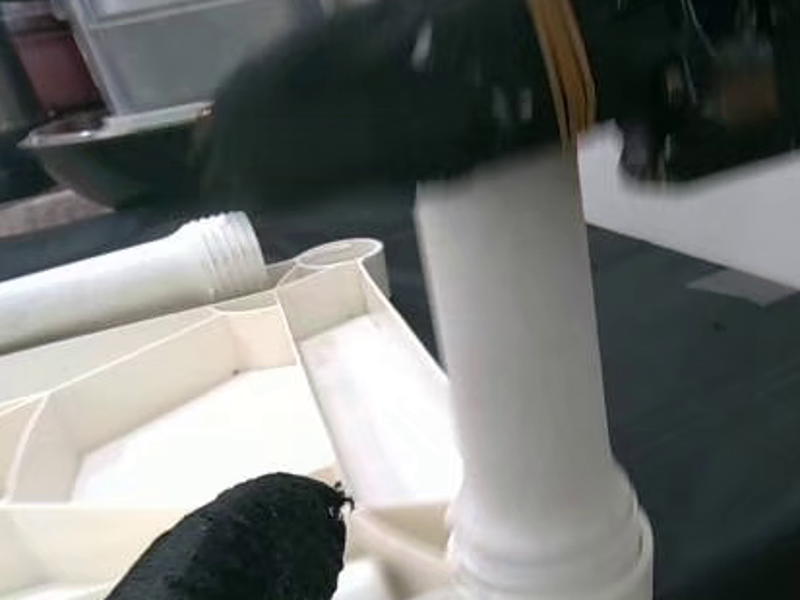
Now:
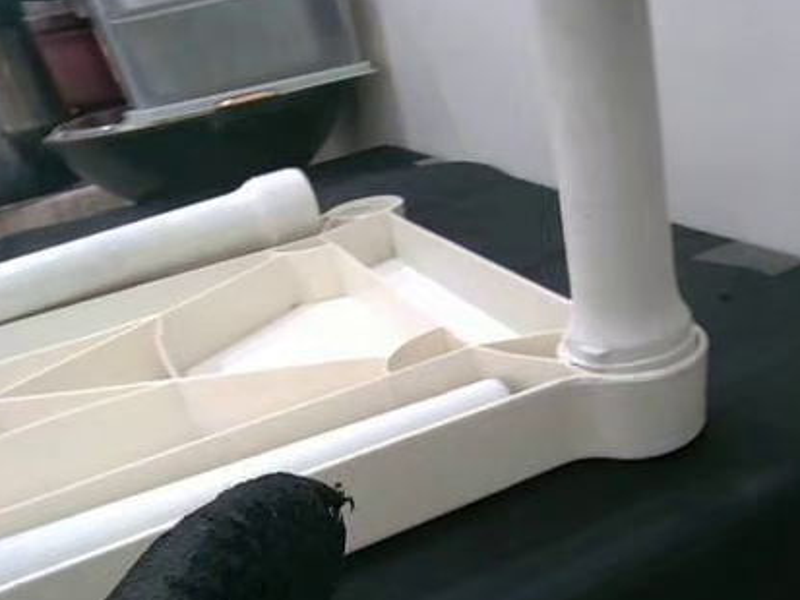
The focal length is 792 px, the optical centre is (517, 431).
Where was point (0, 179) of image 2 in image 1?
out of view
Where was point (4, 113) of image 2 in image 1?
out of view
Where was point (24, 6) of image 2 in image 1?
[0, 7]
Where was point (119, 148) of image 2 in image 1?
[97, 154]
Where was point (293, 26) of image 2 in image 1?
[278, 35]
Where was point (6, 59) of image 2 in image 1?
out of view
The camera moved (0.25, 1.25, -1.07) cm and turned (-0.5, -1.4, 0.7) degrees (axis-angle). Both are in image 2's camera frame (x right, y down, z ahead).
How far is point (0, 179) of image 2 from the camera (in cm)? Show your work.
Same point in image 1: out of view, so can't triangulate
Depth ≈ 106.8 cm
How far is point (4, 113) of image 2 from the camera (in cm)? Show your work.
Same point in image 1: out of view, so can't triangulate
Depth ≈ 104.8 cm
